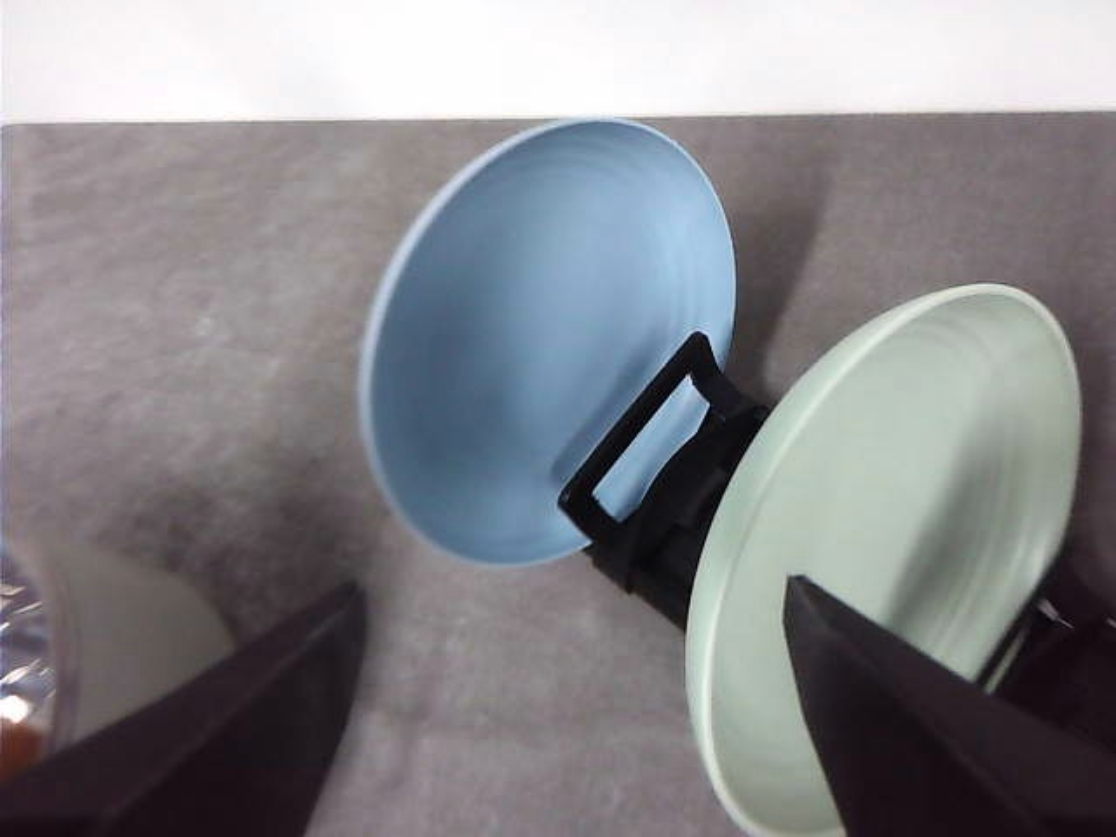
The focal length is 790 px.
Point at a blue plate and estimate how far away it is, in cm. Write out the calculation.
Pixel: (555, 271)
Opposite edges: (401, 515), (677, 147)
Size in pixels = √((677 − 401)² + (515 − 147)²) = 460 px
True size ≈ 19.1 cm
Depth = focal length × true size / size in pixels = 790 × 19.1 / 460 = 32.8 cm
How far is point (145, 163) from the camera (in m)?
0.698
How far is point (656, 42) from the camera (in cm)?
49.5
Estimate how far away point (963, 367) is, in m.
0.285
